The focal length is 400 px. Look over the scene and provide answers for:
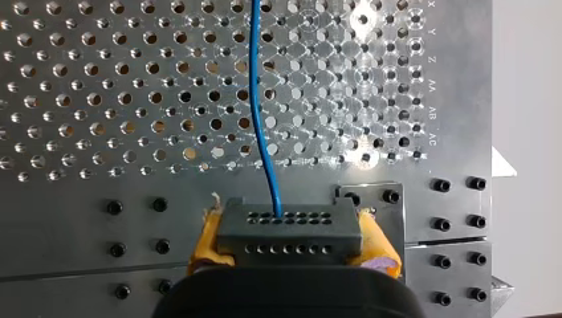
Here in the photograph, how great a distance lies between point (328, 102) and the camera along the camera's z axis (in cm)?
29.2

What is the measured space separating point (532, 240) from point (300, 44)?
0.278 m

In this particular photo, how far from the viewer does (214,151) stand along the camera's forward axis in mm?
288

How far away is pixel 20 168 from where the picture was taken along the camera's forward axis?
0.270 meters

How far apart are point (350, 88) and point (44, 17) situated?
21.3 centimetres

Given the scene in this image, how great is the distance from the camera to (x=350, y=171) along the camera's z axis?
0.299 meters

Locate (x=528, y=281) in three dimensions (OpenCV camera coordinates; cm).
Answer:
(22.9, 10.4, 37.3)

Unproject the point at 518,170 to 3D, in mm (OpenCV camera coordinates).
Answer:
(210, 0, 356)

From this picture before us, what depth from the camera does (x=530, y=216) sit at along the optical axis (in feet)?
1.194

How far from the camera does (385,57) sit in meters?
0.294

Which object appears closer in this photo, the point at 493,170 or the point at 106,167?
the point at 106,167

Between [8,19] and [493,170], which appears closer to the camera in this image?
[8,19]

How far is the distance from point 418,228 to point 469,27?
0.157 metres

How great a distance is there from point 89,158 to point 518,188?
1.161 feet

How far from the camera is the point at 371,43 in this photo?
292 mm

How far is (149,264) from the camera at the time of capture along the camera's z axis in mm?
287

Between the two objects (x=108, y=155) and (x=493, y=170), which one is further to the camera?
(x=493, y=170)
